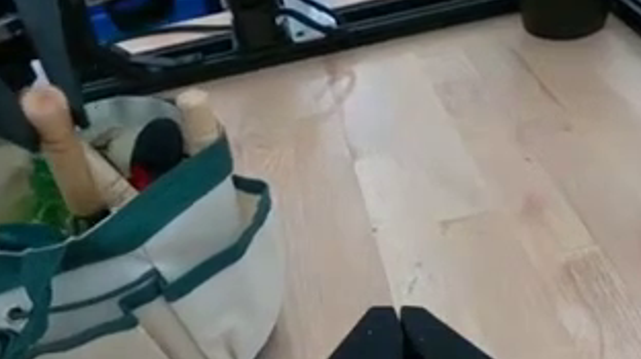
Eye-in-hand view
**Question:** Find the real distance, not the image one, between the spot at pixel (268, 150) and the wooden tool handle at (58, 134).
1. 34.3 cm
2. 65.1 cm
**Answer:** 1. 34.3 cm

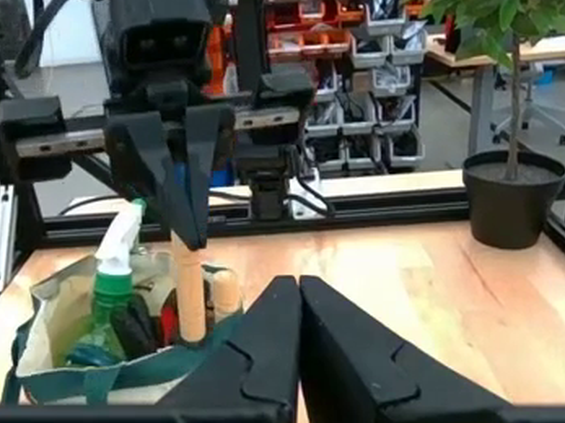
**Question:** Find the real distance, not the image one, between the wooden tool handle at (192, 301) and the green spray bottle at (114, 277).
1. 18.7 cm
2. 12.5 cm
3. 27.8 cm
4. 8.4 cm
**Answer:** 4. 8.4 cm

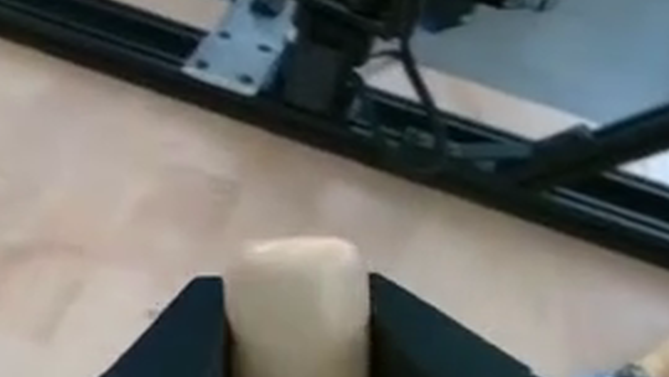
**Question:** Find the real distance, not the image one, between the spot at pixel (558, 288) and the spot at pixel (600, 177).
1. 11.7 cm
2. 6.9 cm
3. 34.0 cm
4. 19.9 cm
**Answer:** 1. 11.7 cm

